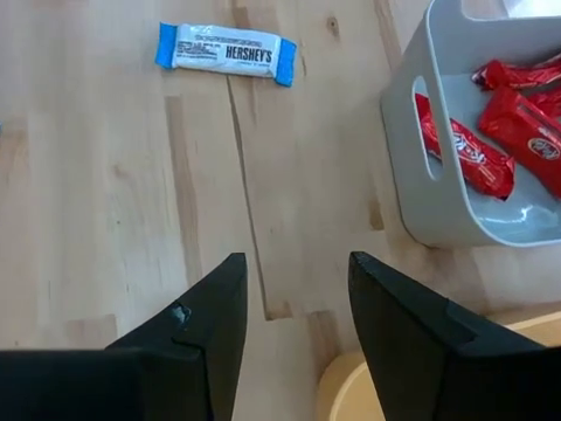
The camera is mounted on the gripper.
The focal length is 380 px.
Which direction should the gripper move sideways to give the red candy at 539,142 a wide berth?

Left

Quick check: if the gripper pushes 80 mm straight ahead, do the fingertips stop short of the red candy at 539,142? Return a boolean.

True

